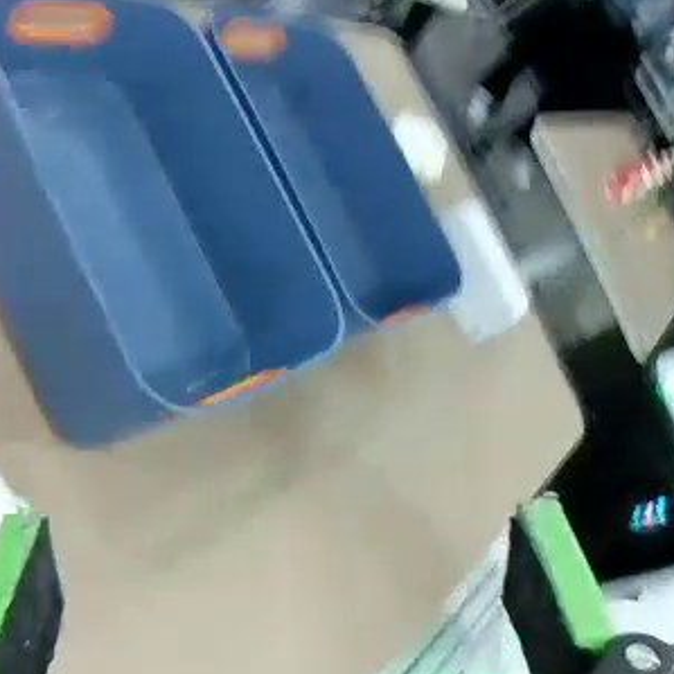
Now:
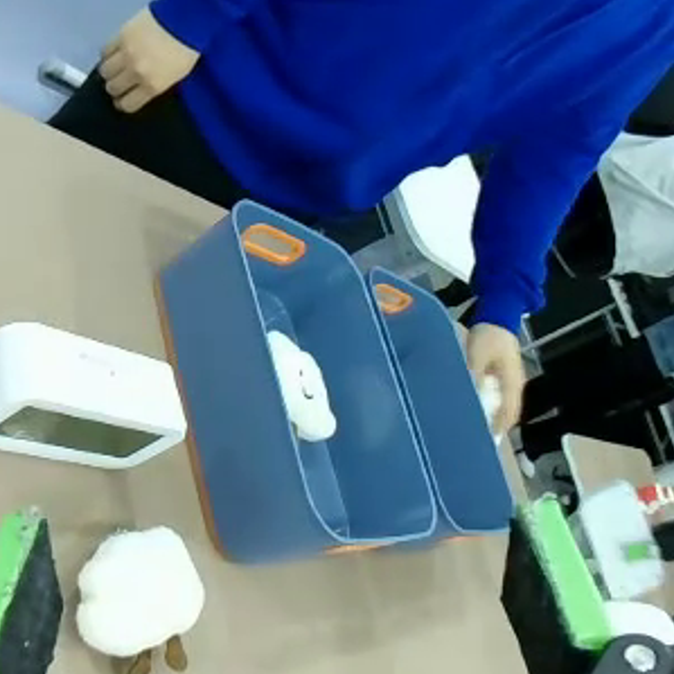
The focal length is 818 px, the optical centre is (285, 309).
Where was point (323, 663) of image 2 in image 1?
[241, 522]
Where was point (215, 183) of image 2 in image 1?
out of view
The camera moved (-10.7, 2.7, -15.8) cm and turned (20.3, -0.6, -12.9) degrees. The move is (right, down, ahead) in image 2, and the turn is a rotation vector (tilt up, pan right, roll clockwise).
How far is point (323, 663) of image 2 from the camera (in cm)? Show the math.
In image 1: (241, 522)
Lens distortion: too large to triangulate
Depth by eye ≈ 61.6 cm
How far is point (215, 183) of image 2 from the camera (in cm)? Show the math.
In image 1: out of view, so can't triangulate
Depth by eye ≈ 91.8 cm
